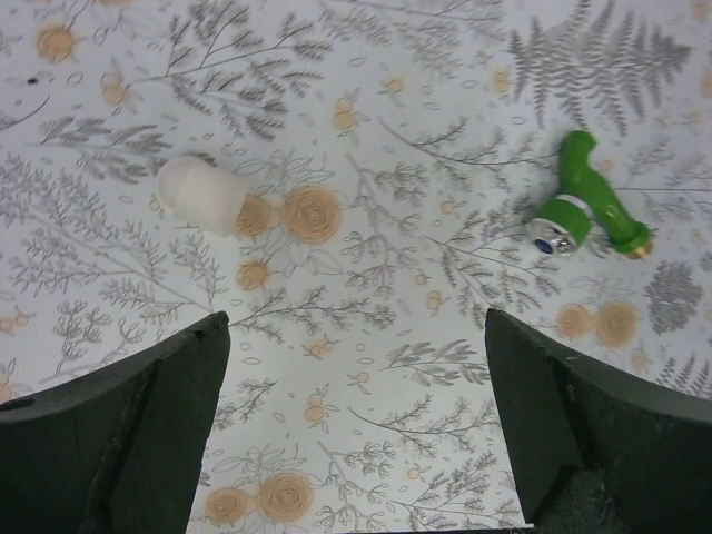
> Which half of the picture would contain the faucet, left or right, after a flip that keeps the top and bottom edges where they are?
Left.
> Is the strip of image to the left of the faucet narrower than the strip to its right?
No.
